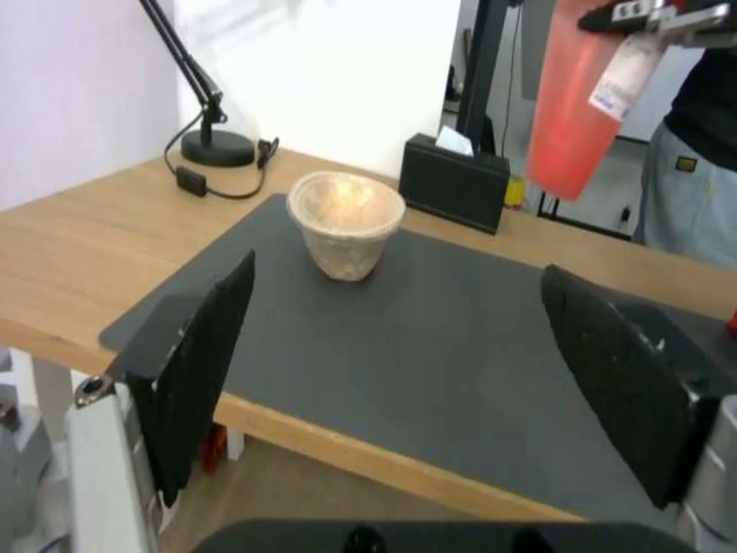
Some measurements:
<question>Give me the depth of the point at column 640, row 434. Roughly is fine. Spell it out.</question>
<answer>eighty-eight millimetres</answer>
<question>Can you measure the point at column 525, row 378 to the point at column 640, row 434? Roughly is fine. Spell it out.</question>
<answer>three hundred twenty-eight millimetres</answer>
<question>does the point at column 355, row 392 sit closer to the lens than the point at column 343, row 218 does
True or false?</question>
<answer>true</answer>
<question>Give an estimate of the distance between the point at column 343, row 218 and the point at column 69, row 228. Roughly is fine. Spell it out.</question>
<answer>three hundred fifty-four millimetres</answer>
<question>What's the camera depth reading for the point at column 525, row 378? Roughly is fine. Spell it out.</question>
<answer>three hundred ninety-six millimetres</answer>
<question>distance camera the point at column 69, row 228
Roughly is fine. Spell it out.</question>
<answer>four hundred sixty-six millimetres</answer>
<question>How far does the point at column 264, row 329 lie from the point of view of this shot? Roughly is fine. Spell it out.</question>
<answer>three hundred eighty-four millimetres</answer>
<question>Work out how far the point at column 717, row 348 is from the camera's viewpoint. Roughly is fine. Spell it out.</question>
<answer>five hundred nine millimetres</answer>
